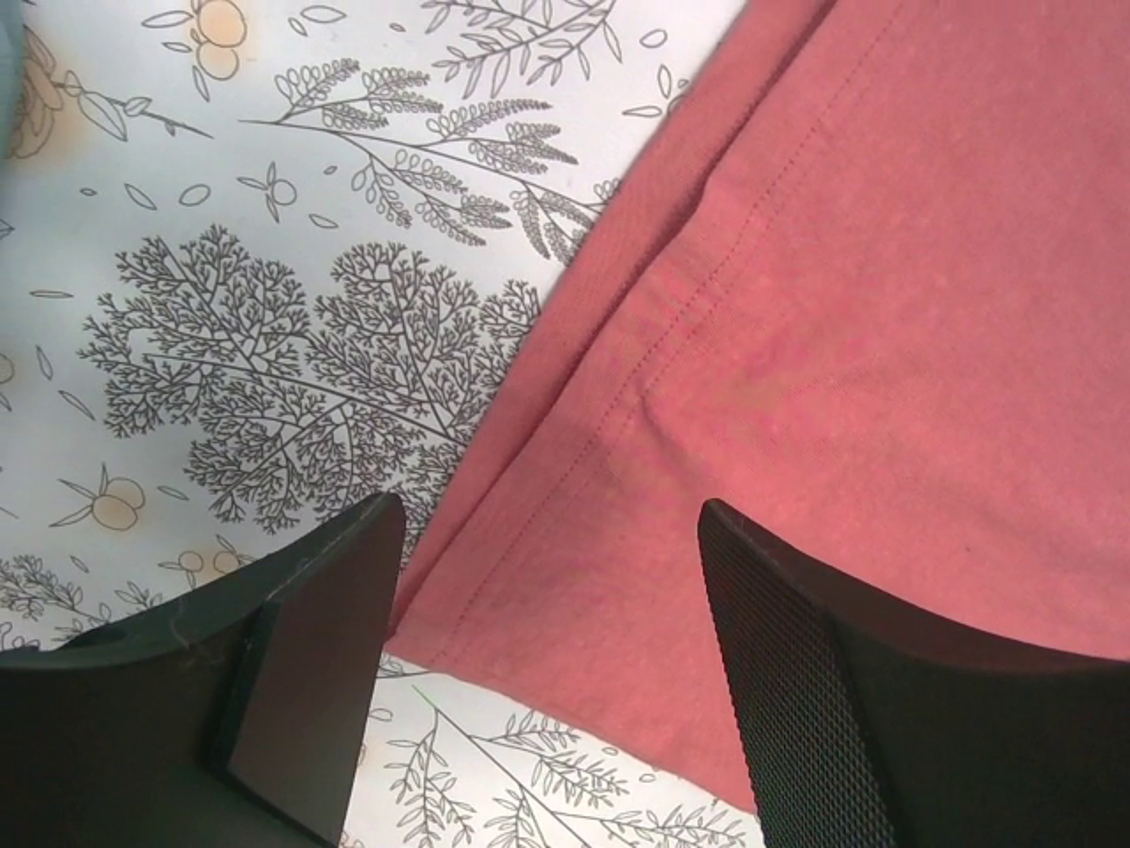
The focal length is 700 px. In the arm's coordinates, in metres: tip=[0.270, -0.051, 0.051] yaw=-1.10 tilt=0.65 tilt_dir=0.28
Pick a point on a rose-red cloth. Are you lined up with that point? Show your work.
Rose-red cloth: pixel (860, 340)
Where the gripper would land if lowered straight down: (526, 465)
Gap right in the picture: about 0.090 m
Gap up in the picture: about 0.033 m
Picture right, in the arm's axes = (cos(yaw), sin(yaw)) = (cos(-1.10), sin(-1.10)) = (0.454, -0.891)
Picture up, in the arm's axes = (-sin(yaw), cos(yaw)) = (0.891, 0.454)
Move = gap right * picture right + gap up * picture up = 0.090 * (0.454, -0.891) + 0.033 * (0.891, 0.454) = (0.070, -0.065) m
Goal = tip + move = (0.270, -0.051) + (0.070, -0.065) = (0.340, -0.116) m
Length of the move = sqrt(0.070^2 + (-0.065)^2) = 0.096 m
Lined up (within 0.02 m)? 0.096 >= 0.02, so no
